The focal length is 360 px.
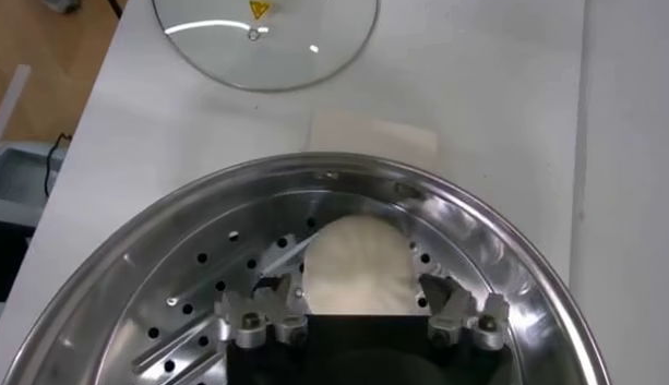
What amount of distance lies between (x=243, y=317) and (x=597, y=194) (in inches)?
18.72

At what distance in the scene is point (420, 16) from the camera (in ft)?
1.554

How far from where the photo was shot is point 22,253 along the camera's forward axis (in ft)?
2.595

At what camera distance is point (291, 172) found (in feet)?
0.624

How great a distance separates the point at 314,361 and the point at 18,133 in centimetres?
144.7

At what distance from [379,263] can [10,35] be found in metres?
1.597

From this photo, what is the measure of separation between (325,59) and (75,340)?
0.377 meters

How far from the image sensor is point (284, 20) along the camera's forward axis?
0.451m

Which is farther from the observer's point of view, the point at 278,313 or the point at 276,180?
the point at 276,180

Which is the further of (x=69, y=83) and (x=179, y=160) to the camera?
(x=69, y=83)

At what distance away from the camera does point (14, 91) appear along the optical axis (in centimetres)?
117.8

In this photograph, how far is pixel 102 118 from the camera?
41.2 cm

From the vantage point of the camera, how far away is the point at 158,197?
39.8cm

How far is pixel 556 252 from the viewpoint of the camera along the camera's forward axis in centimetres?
42.4

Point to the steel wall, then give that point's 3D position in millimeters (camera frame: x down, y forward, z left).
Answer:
[129, 267], at (42, 198, 114)

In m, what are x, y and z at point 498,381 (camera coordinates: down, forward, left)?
(0.071, 0.132, -0.062)

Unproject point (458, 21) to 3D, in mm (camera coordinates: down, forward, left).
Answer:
(-231, 478, -168)

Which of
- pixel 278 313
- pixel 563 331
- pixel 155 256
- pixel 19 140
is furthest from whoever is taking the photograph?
pixel 19 140
